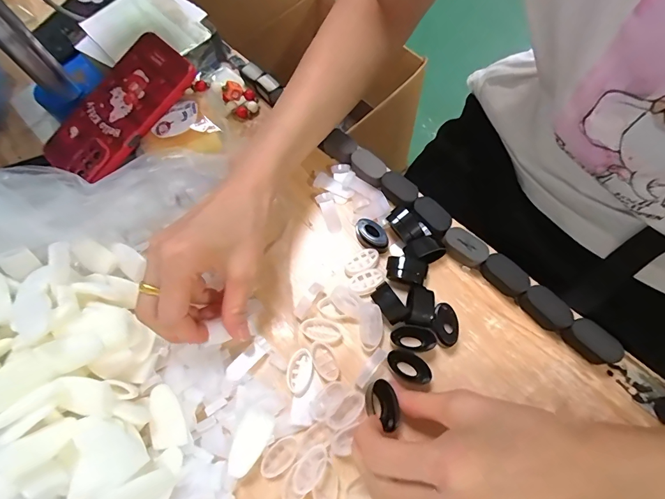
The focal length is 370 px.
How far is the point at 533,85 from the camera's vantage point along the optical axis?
1.211 feet

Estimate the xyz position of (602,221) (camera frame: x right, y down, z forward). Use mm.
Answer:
(244, -25, 337)

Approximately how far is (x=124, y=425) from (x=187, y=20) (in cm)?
39.4

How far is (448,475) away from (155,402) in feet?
0.680

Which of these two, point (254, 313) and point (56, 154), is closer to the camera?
point (254, 313)

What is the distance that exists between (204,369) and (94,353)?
7.7 centimetres

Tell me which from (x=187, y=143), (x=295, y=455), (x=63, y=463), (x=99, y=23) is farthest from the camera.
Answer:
(x=99, y=23)

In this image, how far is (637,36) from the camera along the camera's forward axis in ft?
0.648

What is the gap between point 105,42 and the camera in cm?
40.4

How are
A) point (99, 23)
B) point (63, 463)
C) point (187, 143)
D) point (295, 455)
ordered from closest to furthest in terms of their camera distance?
point (63, 463), point (295, 455), point (187, 143), point (99, 23)

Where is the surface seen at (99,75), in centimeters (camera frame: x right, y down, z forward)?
(-24.4, -18.2, 39.0)

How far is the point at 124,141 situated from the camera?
0.354m

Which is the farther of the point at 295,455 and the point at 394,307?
the point at 394,307

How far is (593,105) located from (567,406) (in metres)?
0.211

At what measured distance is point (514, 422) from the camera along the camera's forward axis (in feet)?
0.711

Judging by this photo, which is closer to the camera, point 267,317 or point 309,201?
point 267,317

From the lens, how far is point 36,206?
286mm

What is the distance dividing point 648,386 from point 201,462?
0.334 metres

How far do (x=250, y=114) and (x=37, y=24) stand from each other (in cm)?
31.7

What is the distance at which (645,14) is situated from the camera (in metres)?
0.190

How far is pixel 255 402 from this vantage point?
0.934ft

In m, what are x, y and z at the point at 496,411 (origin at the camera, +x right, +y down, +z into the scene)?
(0.099, 0.098, 0.225)

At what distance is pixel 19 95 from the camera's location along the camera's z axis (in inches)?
16.85
